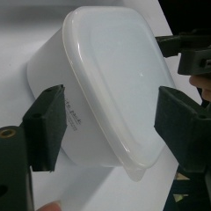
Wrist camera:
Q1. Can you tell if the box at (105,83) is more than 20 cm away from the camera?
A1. no

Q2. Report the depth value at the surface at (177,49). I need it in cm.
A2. 23.1

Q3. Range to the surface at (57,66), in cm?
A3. 11.6

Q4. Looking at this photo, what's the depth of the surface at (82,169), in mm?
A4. 163

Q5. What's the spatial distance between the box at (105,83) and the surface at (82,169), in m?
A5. 0.087

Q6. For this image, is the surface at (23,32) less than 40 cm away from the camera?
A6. yes

